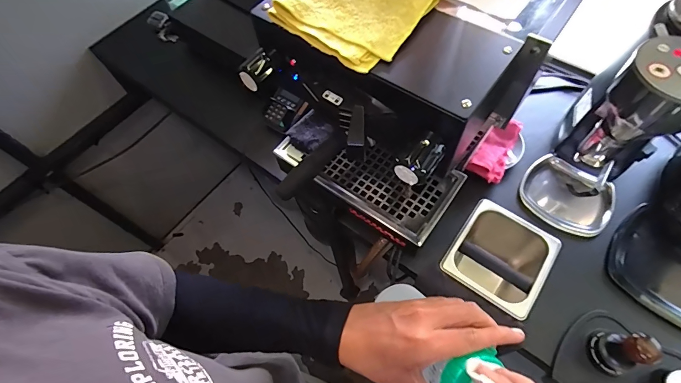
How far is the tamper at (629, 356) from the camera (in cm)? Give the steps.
Opposite edges: (588, 352), (662, 355)
Actual size ≈ 11.0 cm
Size in the image = √((662 - 588)² + (355 - 352)²) = 74 px
Focal length ≈ 360 px
Distance from the camera = focal length · actual size / size in the image = 360 · 11.0 / 74 = 53.5 cm
